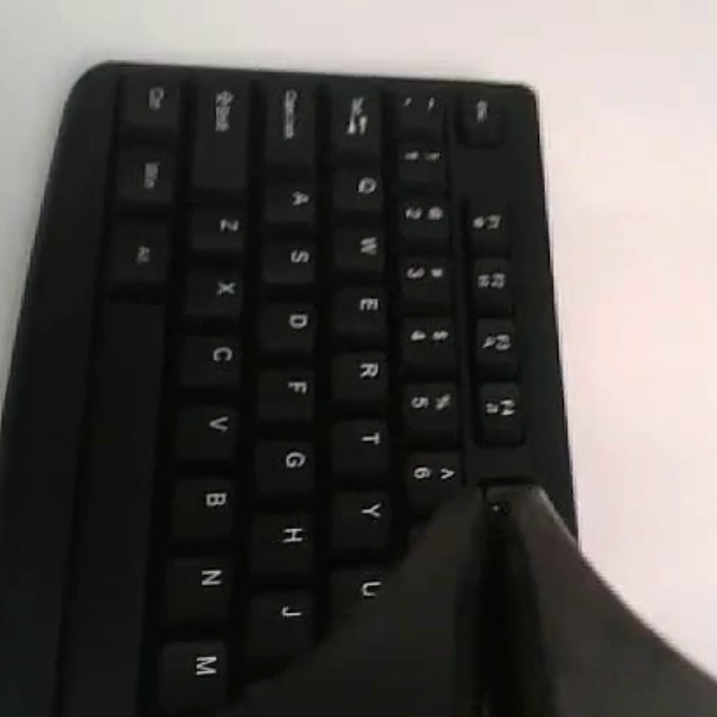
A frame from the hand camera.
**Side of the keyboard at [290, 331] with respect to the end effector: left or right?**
Left

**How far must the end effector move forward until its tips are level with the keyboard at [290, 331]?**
119 mm

